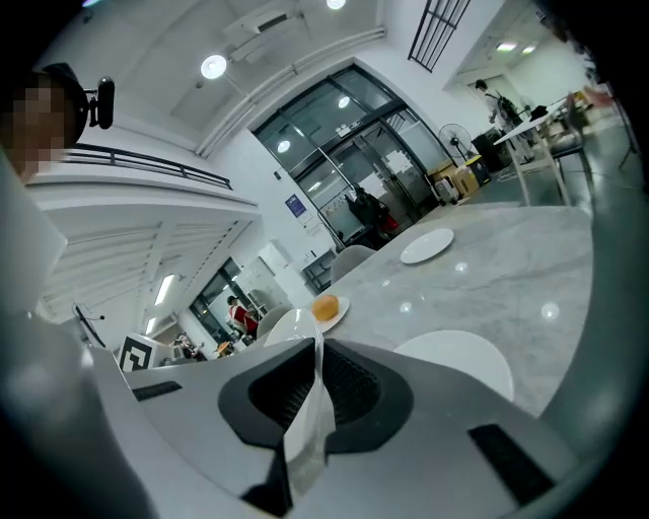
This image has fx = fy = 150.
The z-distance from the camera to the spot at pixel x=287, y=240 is 336 cm.
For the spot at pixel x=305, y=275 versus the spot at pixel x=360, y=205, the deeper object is the spot at pixel x=305, y=275.
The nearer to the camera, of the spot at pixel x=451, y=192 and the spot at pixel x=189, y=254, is the spot at pixel x=451, y=192.
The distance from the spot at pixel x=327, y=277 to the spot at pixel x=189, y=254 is 315 cm.
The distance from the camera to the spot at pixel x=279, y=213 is 327 cm.
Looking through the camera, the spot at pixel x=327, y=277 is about 332 cm away.
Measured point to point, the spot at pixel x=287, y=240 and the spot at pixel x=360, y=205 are 193 cm apart.
